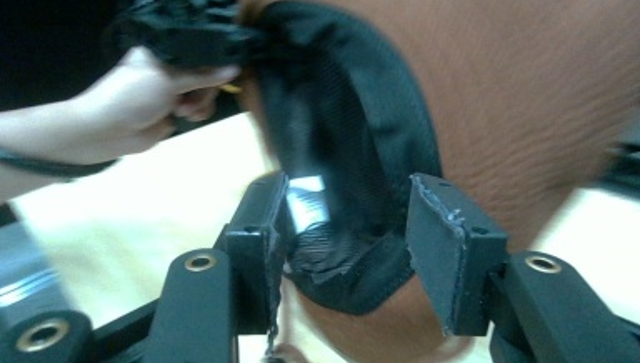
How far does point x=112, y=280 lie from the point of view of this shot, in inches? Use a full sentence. The distance between the lens and point x=112, y=280 is 15.9 in.
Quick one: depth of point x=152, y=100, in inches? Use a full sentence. Looking through the camera, point x=152, y=100 is about 10.6 in away.
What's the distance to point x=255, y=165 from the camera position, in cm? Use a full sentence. The distance from the camera to point x=255, y=165 is 63.6 cm.
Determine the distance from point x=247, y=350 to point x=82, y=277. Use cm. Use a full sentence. The distance separating point x=247, y=350 and point x=82, y=277 is roughly 23.2 cm.
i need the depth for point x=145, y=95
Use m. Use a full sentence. Point x=145, y=95 is at a depth of 0.265 m.
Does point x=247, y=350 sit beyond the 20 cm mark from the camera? yes
